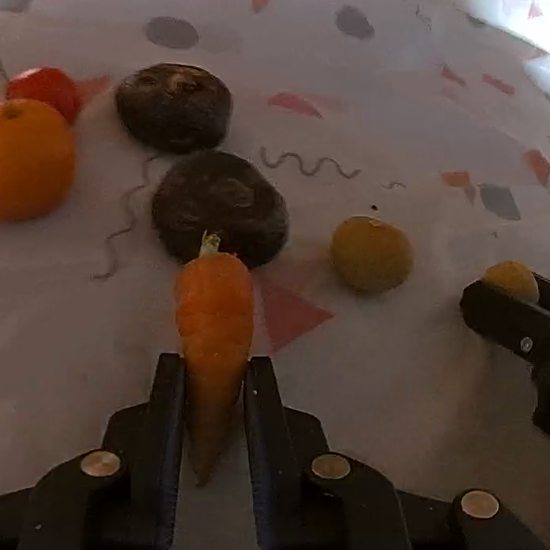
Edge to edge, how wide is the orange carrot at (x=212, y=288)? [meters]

about 0.015 m

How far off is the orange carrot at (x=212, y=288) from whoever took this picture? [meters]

about 0.125 m

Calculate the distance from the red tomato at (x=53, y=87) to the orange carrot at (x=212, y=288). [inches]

about 4.2 in

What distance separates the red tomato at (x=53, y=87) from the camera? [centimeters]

about 17.4 cm

